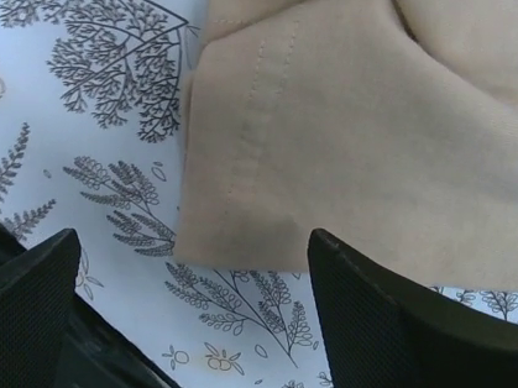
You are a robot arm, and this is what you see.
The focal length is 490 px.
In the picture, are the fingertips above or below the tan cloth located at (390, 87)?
Below
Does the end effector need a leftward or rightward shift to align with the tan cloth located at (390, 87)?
Right
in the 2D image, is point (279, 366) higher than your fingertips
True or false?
False
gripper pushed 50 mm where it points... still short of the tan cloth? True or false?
False
